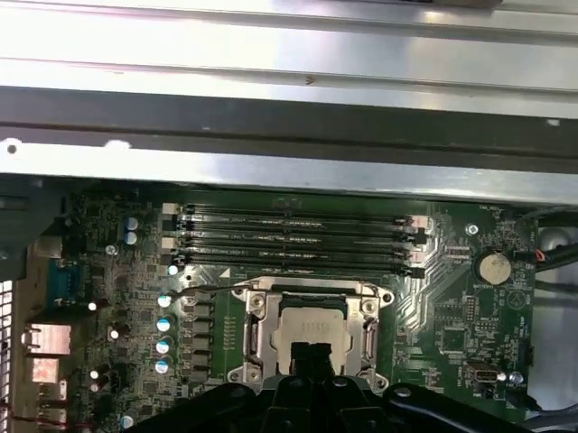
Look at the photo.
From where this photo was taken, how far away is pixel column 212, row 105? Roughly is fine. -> About 8 cm.
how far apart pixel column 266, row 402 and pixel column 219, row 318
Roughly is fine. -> About 12 cm.
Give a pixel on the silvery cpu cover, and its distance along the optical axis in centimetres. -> column 256, row 329, 22 cm
